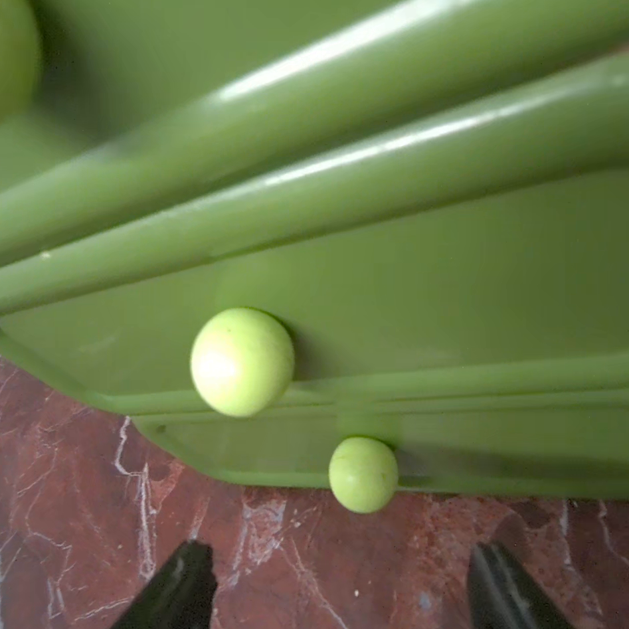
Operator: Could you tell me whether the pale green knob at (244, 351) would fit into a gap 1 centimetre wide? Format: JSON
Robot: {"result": false}
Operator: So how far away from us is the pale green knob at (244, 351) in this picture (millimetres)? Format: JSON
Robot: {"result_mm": 99}
